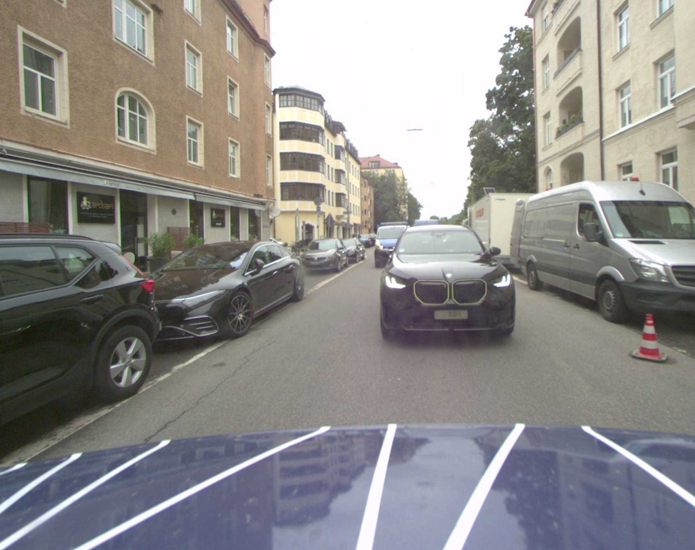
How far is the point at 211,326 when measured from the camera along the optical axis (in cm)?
562

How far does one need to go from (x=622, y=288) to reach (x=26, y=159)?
13.7m

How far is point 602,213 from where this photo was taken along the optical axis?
245 inches

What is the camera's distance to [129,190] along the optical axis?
13.5 metres

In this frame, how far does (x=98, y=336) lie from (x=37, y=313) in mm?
504

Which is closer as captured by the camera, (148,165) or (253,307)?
(253,307)

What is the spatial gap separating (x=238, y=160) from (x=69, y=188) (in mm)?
11063

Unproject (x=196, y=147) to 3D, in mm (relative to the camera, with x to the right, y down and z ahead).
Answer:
(-6869, -5955, 18071)

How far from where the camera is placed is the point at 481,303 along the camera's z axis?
4.80 m

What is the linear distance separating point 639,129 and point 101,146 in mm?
20008

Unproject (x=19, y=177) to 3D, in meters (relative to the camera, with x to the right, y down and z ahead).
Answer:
(-7.78, -2.40, 9.97)

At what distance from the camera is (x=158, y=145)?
15205 mm

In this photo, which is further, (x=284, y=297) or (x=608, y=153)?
(x=608, y=153)

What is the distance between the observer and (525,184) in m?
38.9

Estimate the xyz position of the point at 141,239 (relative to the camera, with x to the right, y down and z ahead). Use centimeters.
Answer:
(-765, -143, 1535)

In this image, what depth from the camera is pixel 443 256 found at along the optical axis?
294 inches

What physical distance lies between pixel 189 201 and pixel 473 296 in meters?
14.8

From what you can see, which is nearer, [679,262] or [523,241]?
[679,262]

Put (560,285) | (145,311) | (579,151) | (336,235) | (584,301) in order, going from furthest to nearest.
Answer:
(336,235) > (579,151) > (560,285) > (584,301) > (145,311)

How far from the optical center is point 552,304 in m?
8.00

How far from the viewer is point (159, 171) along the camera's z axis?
1537 cm

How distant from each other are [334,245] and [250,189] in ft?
28.2

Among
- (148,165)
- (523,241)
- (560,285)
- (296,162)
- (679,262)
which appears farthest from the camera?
(296,162)
